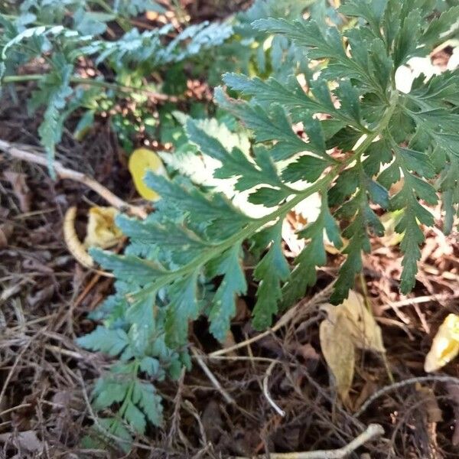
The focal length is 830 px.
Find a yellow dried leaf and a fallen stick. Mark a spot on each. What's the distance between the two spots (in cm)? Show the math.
Yellow dried leaf: at (338, 351), depth ≈ 61.2 cm
Fallen stick: at (281, 321), depth ≈ 62.8 cm
Difference in the image plane ≈ 4.5 cm
Depth difference = 62.8 - 61.2 = 1.6 cm
Straight-line distance = √(difference in the image plane² + depth difference²) = √(4.5² + 1.6²) = 4.8 cm
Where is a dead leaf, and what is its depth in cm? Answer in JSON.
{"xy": [347, 339], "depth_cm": 61.9}
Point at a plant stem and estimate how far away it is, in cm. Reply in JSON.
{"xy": [275, 214], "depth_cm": 51.3}
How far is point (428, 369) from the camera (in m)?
0.603
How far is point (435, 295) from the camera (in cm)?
63.0
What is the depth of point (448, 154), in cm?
51.6
